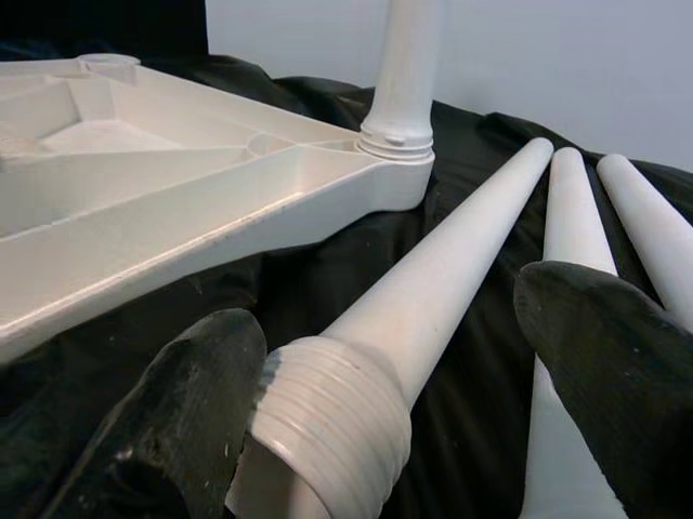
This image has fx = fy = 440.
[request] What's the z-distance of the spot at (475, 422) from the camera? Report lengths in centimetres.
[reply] around 14.2 centimetres
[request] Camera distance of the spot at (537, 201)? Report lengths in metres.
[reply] around 0.293 metres
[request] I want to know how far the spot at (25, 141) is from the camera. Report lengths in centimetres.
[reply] around 30.5 centimetres
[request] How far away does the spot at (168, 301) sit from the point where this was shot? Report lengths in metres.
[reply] around 0.145 metres
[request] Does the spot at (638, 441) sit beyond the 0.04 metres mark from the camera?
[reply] yes
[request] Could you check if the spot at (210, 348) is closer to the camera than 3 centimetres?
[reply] no
